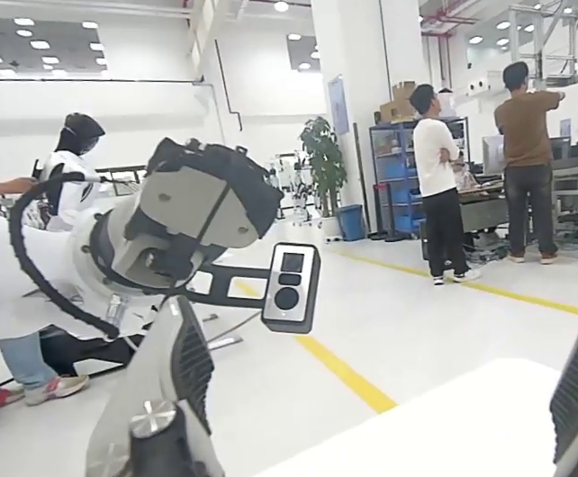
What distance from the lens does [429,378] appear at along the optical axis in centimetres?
175.0

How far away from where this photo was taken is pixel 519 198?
3.197 m

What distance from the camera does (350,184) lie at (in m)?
5.743

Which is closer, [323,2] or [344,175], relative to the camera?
[323,2]

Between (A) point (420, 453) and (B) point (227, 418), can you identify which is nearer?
(A) point (420, 453)

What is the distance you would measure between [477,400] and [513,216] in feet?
10.917

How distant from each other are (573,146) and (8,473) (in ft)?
14.799

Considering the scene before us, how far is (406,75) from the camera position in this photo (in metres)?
5.051

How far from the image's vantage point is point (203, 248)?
0.242m

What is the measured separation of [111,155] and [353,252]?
431.0 cm

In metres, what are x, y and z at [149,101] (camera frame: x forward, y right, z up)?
(7.315, -2.069, 2.136)

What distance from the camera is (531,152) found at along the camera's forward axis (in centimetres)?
295.1

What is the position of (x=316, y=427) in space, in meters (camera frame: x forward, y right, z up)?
(1.597, 0.120, -0.773)

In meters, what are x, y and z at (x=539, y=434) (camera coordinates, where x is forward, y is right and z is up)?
(0.403, 0.295, -0.234)

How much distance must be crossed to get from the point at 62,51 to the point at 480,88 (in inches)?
249.04

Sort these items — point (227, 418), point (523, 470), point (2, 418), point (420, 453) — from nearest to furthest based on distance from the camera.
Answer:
point (523, 470) < point (420, 453) < point (227, 418) < point (2, 418)

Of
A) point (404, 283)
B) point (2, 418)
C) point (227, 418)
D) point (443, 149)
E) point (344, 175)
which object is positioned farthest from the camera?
point (344, 175)

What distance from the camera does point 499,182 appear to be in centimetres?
372.4

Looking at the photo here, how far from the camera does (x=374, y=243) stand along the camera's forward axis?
211.59 inches

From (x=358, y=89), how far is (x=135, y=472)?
5357mm

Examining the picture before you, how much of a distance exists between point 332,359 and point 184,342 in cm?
220.0

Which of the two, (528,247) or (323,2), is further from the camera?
(323,2)

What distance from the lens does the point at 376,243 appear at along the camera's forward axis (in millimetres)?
5357
